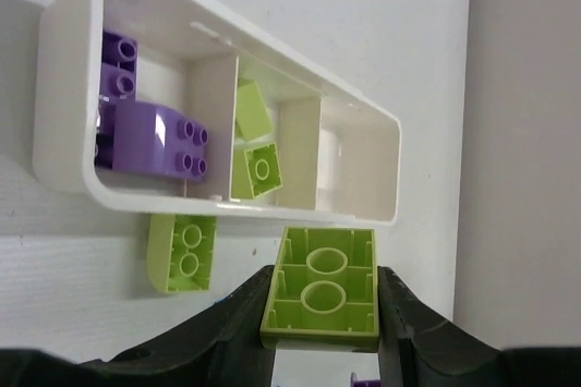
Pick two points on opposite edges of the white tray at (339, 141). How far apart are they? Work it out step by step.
Actual span ≈ 9.8 cm
Edges: (213, 213), (224, 7)
Span in pixels = √((224 - 213)² + (213 - 7)²) = 206 px
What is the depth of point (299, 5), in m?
0.348
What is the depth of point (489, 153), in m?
0.815
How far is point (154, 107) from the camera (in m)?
0.194
